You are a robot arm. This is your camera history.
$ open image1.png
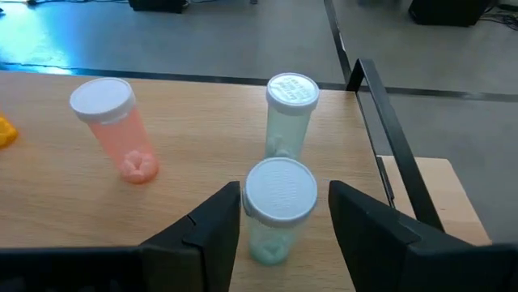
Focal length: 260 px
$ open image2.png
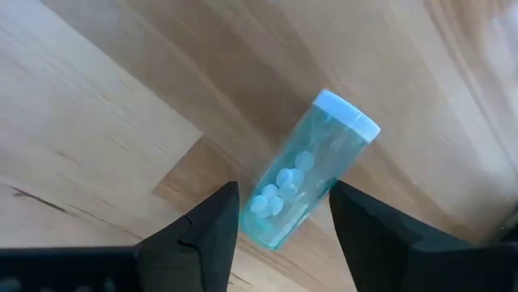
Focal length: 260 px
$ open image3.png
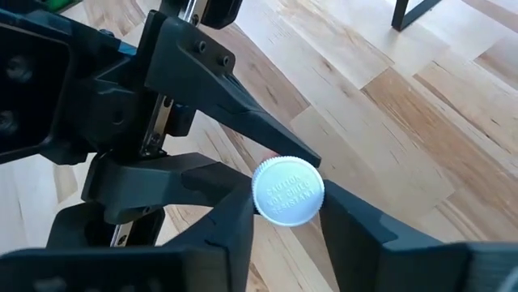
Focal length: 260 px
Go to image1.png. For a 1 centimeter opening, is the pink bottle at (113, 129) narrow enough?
no

